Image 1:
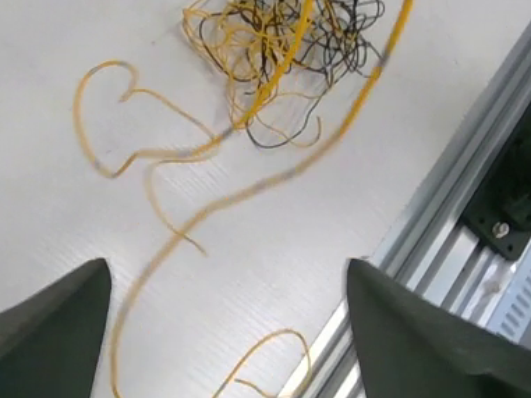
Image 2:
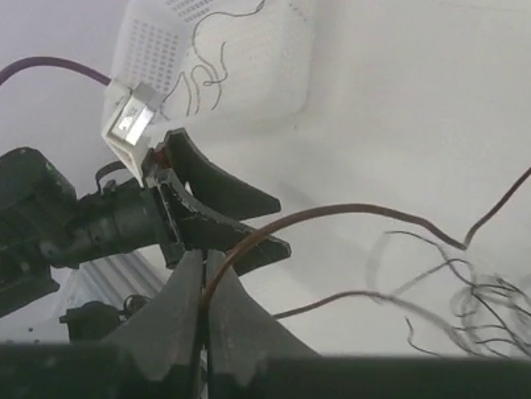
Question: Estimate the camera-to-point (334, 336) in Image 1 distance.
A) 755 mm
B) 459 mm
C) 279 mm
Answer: B

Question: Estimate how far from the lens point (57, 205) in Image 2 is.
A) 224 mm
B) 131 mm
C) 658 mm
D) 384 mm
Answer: D

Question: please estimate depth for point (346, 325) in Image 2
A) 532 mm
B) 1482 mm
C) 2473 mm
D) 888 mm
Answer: A

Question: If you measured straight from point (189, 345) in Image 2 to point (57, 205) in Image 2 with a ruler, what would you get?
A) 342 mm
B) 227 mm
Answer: A

